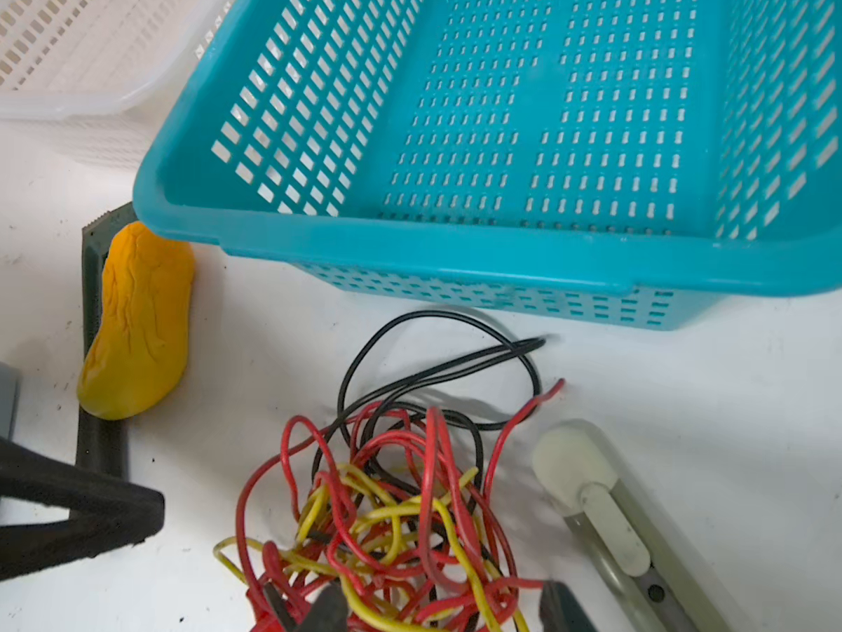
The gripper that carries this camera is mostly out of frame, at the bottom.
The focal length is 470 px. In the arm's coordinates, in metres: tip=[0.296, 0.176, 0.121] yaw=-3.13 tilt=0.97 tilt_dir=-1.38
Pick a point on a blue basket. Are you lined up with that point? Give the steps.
Blue basket: pixel (610, 128)
Where the gripper would land if lowered straight down: (486, 607)
Gap right in the picture ≈ 0.075 m
Gap up in the picture ≈ 0.223 m
Picture right, in the arm's axes = (cos(yaw), sin(yaw)) = (cos(-3.13), sin(-3.13)) = (-1.000, -0.012)
Picture up, in the arm's axes = (-sin(yaw), cos(yaw)) = (0.012, -1.000)
Move = gap right × picture right + gap up × picture up = 0.075 × (-1.000, -0.012) + 0.223 × (0.012, -1.000) = (-0.072, -0.224) m
Target = tip + move = (0.296, 0.176) + (-0.072, -0.224) = (0.224, -0.048) m
Distance to move = √((-0.072)² + (-0.224)²) = 0.235 m
Lined up (within 0.02 m)? 0.235 ≥ 0.02, so no
